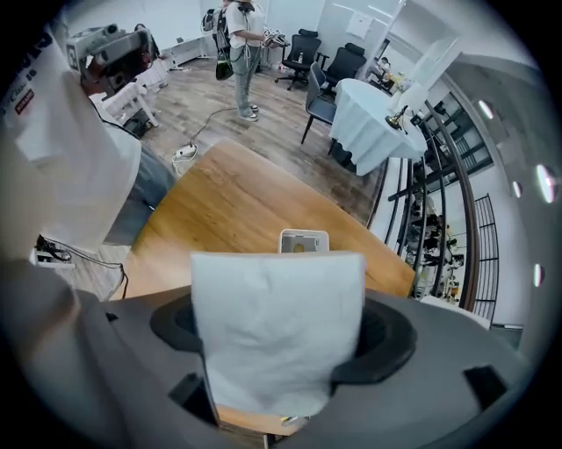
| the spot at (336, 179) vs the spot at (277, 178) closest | The spot at (277, 178). |
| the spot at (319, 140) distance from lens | 1.5 m. |
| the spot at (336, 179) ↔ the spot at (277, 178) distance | 1.2 m. |
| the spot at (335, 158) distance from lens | 1.4 m. |
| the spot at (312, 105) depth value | 1.1 m. |
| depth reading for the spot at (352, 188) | 1.4 m. |
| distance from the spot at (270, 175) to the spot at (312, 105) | 1.2 m. |
